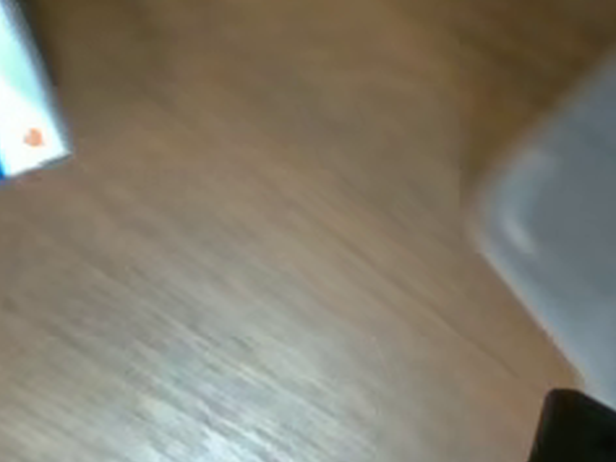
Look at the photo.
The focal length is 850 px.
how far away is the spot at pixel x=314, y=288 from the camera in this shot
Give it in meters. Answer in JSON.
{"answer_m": 0.251}

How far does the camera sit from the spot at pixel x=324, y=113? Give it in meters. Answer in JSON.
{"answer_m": 0.226}

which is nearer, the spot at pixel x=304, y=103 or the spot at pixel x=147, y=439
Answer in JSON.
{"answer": "spot at pixel x=304, y=103"}

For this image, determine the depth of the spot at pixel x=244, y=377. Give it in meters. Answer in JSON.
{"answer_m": 0.260}

